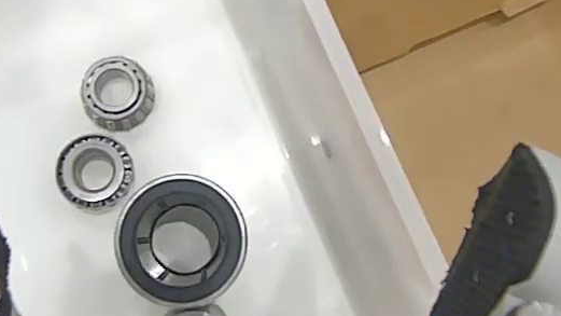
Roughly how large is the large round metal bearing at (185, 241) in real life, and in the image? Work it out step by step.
Real span ~ 5.0 cm
Opposite edges: (115, 241), (246, 241)
Span in the image = 246 - 115 = 131 px
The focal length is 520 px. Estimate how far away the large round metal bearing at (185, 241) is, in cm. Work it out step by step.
Distance = focal length * real span / span in the image = 520 * 5.0 / 131 = 19.8 cm
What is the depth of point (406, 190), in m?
0.180
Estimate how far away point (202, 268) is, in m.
0.206
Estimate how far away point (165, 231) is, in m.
0.212
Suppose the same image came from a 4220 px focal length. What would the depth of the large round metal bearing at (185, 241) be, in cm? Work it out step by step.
Distance = focal length * real span / span in the image = 4220 * 5.0 / 131 = 161.1 cm
